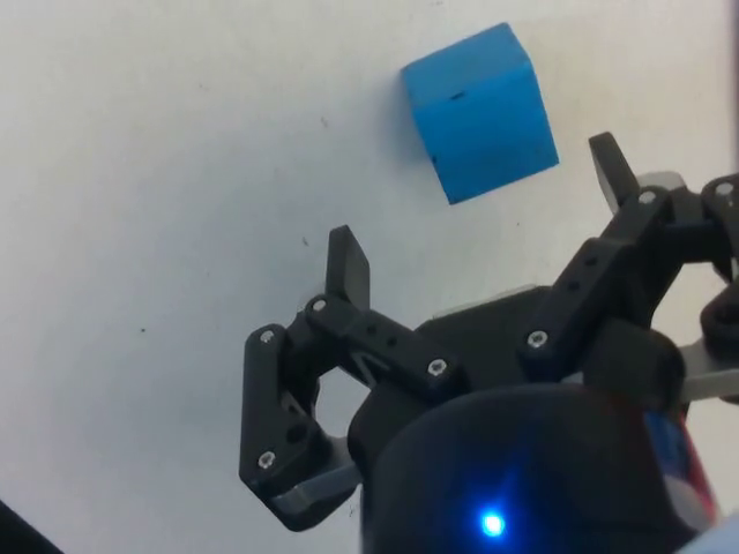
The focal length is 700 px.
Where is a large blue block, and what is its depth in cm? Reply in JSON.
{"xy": [473, 91], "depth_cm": 27.6}
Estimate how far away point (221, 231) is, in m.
0.37
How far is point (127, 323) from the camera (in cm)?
41.2
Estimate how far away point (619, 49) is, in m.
0.32
